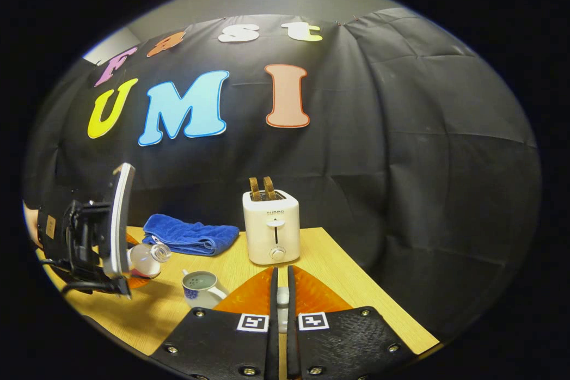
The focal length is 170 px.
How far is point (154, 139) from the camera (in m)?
0.471
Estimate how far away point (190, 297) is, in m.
0.185
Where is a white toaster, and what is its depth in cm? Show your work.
Pixel: (271, 215)
Edges: (245, 228), (299, 225)
Size in pixels = √((299 − 245)² + (228 − 225)²) = 54 px
Actual size ≈ 11.5 cm
Depth = focal length × actual size ÷ size in pixels = 170 × 11.5 ÷ 54 = 36.2 cm
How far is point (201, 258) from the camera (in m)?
0.384
